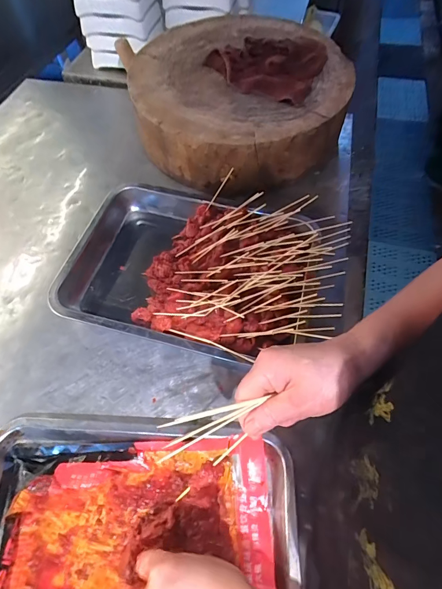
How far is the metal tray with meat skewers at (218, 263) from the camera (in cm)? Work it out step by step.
Edge pixels: (49, 290), (342, 309)
Physical span ~ 43.1 cm
Apparent span = sqrt((342 - 49)**2 + (309 - 290)**2) = 294 px
Focal length ~ 340 px
Depth = focal length * physical span / apparent span = 340 * 43.1 / 294 = 49.8 cm
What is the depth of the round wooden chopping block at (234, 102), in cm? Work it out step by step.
Edge pixels: (127, 87), (355, 87)
Physical span ~ 42.4 cm
Apparent span = 355 - 127 = 228 px
Depth = focal length * physical span / apparent span = 340 * 42.4 / 228 = 63.2 cm
